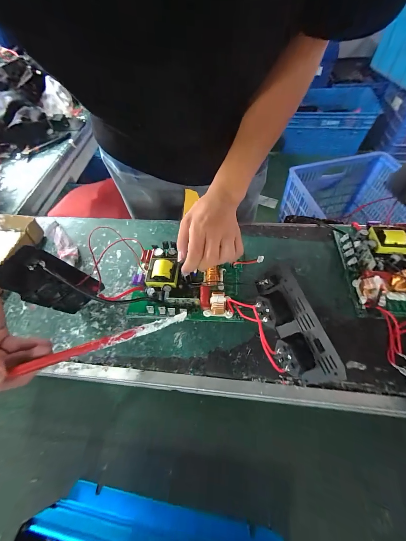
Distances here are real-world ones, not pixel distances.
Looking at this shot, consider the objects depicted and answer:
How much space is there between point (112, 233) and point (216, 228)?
226mm

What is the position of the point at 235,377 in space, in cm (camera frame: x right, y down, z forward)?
(4.1, 13.3, 27.8)

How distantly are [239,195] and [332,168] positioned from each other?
38.28 inches

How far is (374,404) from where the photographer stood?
0.251 m

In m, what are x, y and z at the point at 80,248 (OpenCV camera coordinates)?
(-0.224, -0.040, 0.408)

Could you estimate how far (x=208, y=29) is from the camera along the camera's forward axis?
15.86 inches

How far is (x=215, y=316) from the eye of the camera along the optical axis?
12.47 inches

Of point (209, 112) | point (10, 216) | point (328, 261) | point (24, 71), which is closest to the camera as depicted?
point (328, 261)

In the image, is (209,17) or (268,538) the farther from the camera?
(209,17)

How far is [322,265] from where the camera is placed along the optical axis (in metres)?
0.359

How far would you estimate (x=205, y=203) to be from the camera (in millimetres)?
325

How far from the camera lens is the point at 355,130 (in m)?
1.518

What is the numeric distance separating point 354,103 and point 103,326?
2.215 meters

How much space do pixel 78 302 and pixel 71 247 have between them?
0.143m

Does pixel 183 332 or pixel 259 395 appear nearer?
pixel 259 395

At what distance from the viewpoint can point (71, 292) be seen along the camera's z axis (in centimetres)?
28.4

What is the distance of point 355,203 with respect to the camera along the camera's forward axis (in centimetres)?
117.6

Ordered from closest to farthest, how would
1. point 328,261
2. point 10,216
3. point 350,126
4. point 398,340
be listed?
1. point 398,340
2. point 328,261
3. point 10,216
4. point 350,126

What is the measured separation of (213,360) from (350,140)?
1.902 meters

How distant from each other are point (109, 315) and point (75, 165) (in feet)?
1.795

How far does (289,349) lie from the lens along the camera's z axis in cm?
25.0

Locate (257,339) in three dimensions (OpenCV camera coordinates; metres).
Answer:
(0.072, 0.091, 0.296)

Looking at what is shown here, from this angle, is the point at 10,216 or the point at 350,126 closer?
the point at 10,216
